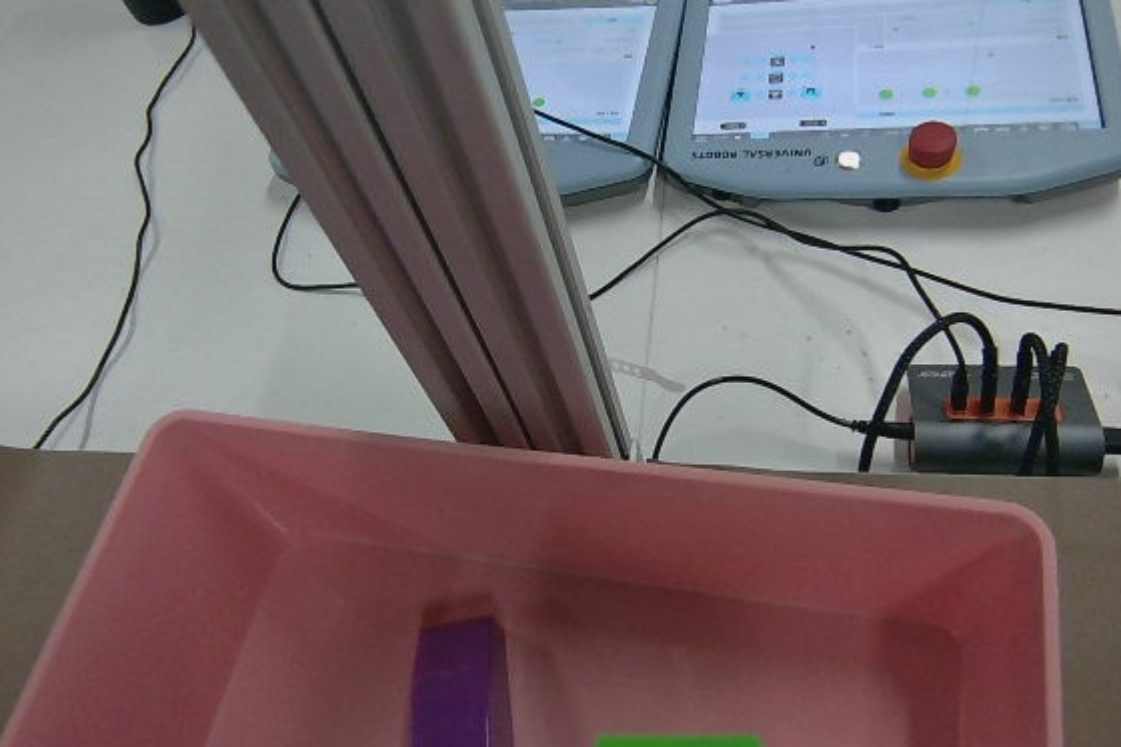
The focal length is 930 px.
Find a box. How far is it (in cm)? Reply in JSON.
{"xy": [215, 701], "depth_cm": 39.8}
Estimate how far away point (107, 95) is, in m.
0.843
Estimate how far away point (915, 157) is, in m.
0.586
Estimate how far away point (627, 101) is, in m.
0.677
